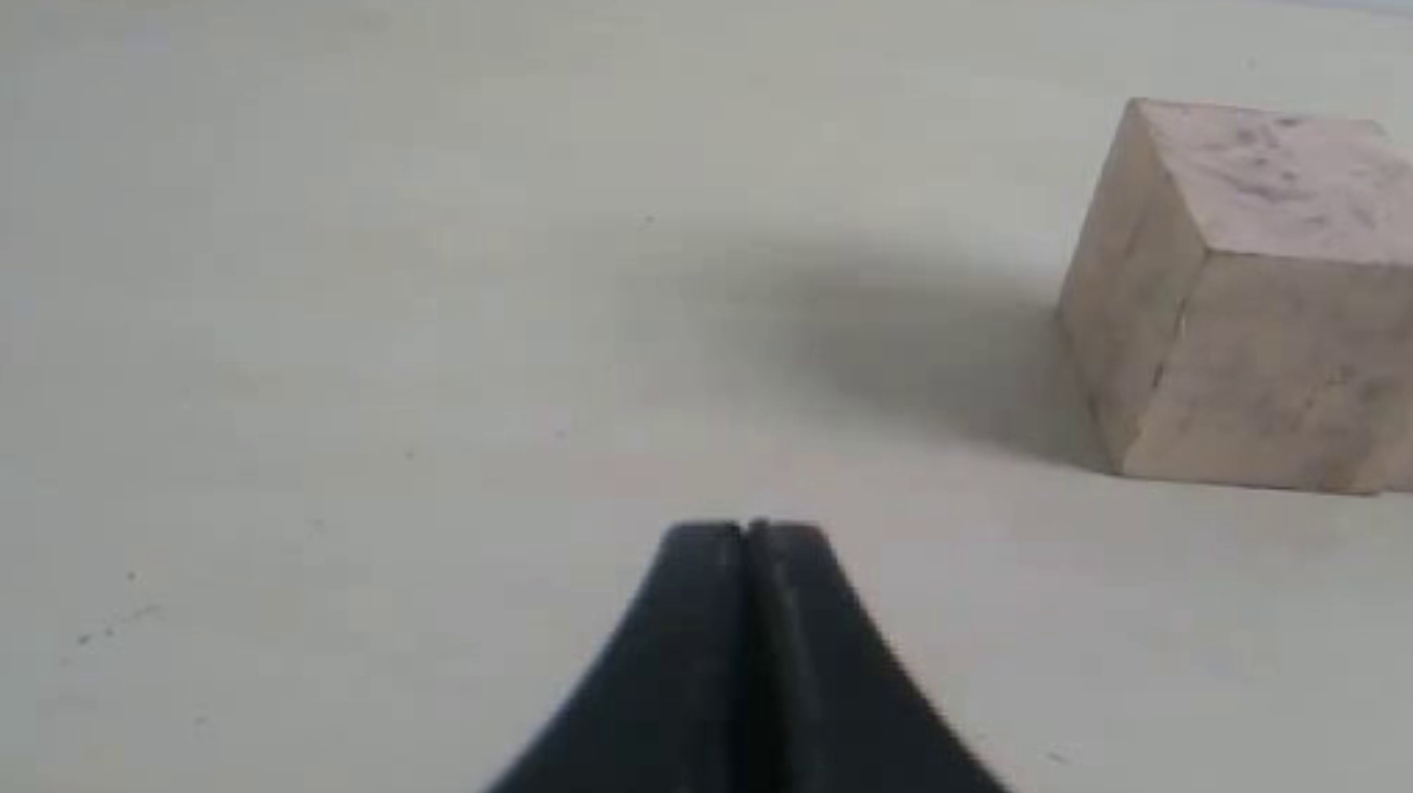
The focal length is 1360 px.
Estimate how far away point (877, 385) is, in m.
0.399
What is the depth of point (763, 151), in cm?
49.9
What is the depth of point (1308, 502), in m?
0.376
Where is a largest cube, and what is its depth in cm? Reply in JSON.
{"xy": [1278, 293], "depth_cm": 33.8}
